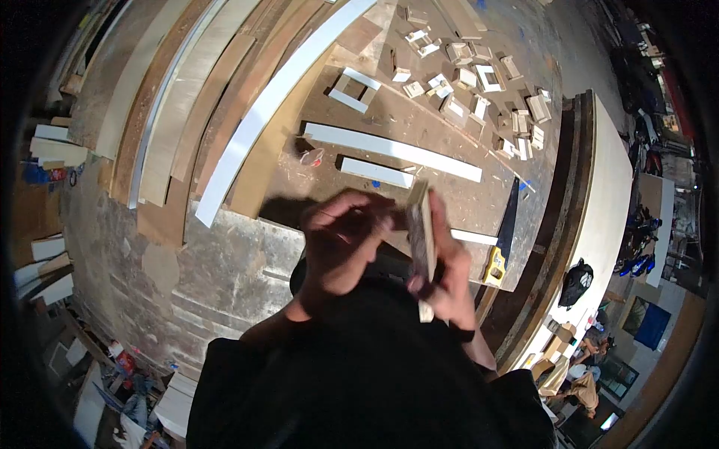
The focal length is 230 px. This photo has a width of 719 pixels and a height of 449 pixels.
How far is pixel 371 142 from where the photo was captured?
1.986 feet

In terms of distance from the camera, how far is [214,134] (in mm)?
512

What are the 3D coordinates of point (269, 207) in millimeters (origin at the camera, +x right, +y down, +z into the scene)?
(-254, -44, 587)

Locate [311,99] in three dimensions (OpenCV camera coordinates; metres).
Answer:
(-0.143, -0.338, 0.556)

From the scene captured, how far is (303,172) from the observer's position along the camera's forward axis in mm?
596

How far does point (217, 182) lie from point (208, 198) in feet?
0.169

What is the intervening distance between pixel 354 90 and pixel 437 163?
1.046 ft

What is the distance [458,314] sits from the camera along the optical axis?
254mm

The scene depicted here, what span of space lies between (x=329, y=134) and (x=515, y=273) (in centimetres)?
83.3

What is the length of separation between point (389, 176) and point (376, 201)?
41.7cm

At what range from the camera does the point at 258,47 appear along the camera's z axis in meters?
0.484

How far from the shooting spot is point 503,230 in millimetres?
712

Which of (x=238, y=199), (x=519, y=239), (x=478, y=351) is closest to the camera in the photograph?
(x=478, y=351)

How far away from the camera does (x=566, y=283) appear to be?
88.3cm

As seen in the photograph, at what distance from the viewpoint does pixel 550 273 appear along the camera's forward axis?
0.991 metres

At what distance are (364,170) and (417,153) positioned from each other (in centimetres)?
16.2

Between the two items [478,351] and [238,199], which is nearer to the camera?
[478,351]

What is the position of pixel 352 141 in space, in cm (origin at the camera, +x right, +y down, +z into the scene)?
(-3.2, -22.0, 59.2)

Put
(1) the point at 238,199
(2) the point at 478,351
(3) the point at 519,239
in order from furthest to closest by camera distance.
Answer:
(3) the point at 519,239
(1) the point at 238,199
(2) the point at 478,351

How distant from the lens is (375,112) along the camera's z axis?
1.933ft

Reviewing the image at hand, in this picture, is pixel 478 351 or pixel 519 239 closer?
pixel 478 351

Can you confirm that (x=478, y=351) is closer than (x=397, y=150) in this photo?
Yes

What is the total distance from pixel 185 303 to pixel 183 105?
52.34 inches
